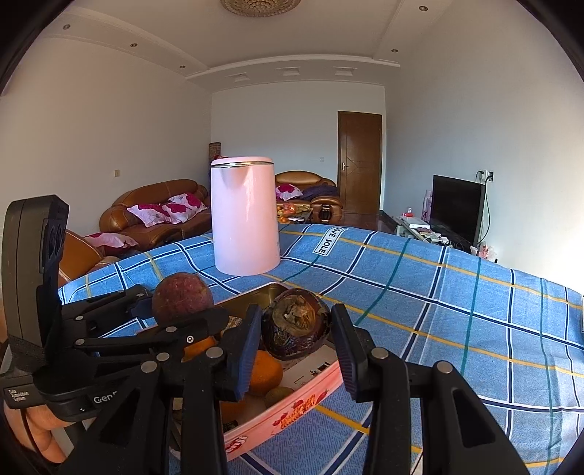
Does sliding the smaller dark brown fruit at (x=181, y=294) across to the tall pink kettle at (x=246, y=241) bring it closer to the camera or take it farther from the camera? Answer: Farther.
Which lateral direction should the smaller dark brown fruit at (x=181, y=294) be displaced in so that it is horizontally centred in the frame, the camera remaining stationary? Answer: Right.
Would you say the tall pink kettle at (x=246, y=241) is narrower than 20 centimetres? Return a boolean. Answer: True
